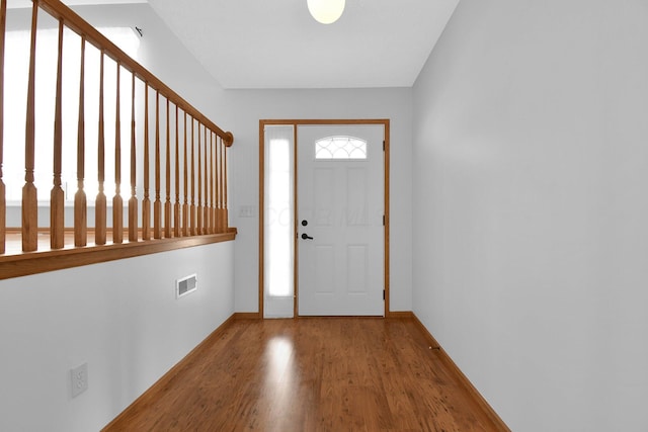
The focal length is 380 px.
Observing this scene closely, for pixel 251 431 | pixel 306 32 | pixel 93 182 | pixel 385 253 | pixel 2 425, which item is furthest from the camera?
pixel 385 253

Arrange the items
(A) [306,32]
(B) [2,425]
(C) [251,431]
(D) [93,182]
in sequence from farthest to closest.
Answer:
1. (D) [93,182]
2. (A) [306,32]
3. (C) [251,431]
4. (B) [2,425]

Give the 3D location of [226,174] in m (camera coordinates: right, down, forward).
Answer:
(-1.02, -0.43, 4.00)

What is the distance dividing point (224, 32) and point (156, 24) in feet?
3.89

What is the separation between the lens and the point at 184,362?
8.76 feet

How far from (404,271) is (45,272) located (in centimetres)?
334

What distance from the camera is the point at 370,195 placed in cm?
414

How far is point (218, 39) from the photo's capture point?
3092mm

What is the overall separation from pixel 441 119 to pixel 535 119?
1.48 m

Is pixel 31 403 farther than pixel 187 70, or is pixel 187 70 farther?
pixel 187 70

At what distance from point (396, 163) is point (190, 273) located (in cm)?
241

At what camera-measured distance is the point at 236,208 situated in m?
4.14

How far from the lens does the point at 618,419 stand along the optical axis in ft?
3.48

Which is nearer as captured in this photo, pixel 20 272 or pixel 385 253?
pixel 20 272

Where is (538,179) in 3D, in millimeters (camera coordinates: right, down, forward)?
(838, -143, 1493)

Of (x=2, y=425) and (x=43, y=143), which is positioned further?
(x=43, y=143)

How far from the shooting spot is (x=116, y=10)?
3652mm

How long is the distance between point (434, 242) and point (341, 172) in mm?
1397

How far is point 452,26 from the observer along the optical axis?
2684 mm

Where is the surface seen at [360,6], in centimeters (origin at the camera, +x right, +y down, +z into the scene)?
(25, -142, 259)

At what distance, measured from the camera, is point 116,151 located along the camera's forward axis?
1.88 meters

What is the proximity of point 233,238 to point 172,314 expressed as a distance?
1590 millimetres

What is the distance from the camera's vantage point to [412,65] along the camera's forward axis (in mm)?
3559
